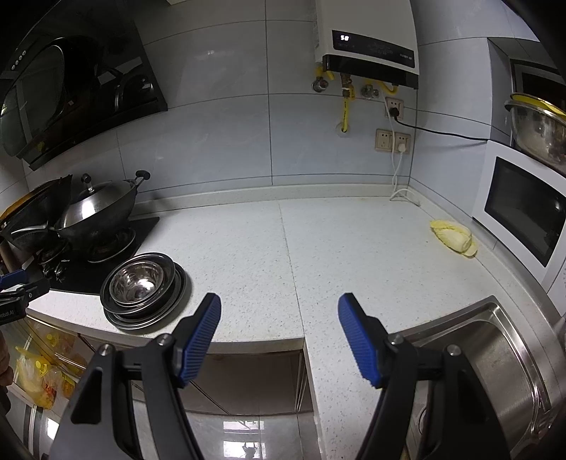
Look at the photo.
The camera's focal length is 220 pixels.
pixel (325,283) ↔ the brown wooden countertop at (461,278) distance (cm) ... not found
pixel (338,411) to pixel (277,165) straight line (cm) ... 73.4
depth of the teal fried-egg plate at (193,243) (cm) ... teal fried-egg plate not found
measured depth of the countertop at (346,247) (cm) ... 52.4
